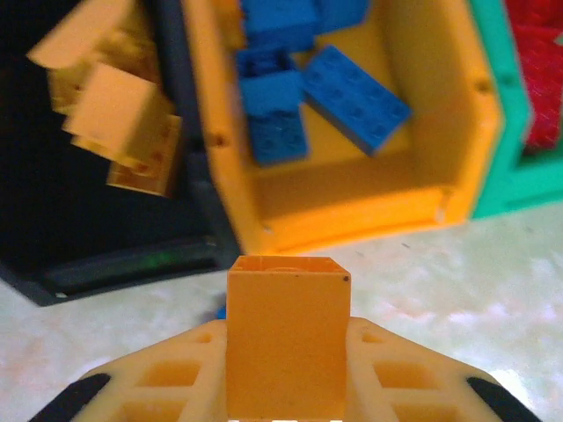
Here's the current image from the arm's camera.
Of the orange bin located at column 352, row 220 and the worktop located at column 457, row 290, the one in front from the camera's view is the orange bin.
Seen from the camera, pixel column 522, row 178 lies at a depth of seventeen centimetres.
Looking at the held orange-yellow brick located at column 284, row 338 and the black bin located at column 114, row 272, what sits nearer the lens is the held orange-yellow brick.
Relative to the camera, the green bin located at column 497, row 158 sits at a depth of sixteen centimetres.
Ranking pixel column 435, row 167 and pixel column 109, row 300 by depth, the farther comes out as pixel column 109, row 300.
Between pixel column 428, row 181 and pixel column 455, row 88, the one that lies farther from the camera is pixel column 428, row 181.
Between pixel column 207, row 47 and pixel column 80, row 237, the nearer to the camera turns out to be pixel column 207, row 47.
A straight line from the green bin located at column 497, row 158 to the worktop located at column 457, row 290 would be nine centimetres long.
